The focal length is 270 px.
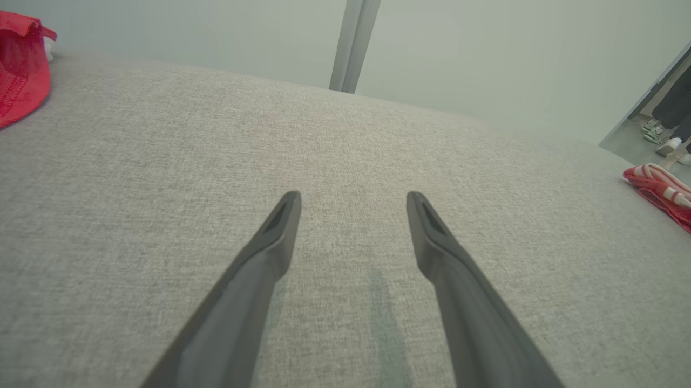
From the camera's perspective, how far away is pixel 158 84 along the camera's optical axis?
0.218 metres

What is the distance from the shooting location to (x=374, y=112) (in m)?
0.284

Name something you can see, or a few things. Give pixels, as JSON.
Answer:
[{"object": "garment", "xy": [656, 185]}]

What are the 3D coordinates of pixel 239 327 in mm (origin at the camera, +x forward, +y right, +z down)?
(62, -25, 34)

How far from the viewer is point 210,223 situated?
0.418 ft

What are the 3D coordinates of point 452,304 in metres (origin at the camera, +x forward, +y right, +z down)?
(0.067, 0.028, 0.030)

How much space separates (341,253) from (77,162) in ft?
0.485

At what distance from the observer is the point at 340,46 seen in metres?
0.578

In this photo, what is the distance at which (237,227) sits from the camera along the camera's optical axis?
0.129 metres

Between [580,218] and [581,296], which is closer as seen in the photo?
[581,296]

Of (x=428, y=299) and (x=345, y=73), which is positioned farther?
(x=345, y=73)

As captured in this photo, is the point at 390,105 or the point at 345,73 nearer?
the point at 390,105

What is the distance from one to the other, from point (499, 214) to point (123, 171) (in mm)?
237

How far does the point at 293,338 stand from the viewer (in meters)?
0.101

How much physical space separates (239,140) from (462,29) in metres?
0.637

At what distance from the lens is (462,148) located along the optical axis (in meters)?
0.263

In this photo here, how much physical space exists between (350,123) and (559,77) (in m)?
0.815

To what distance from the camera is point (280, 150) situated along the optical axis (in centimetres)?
18.3
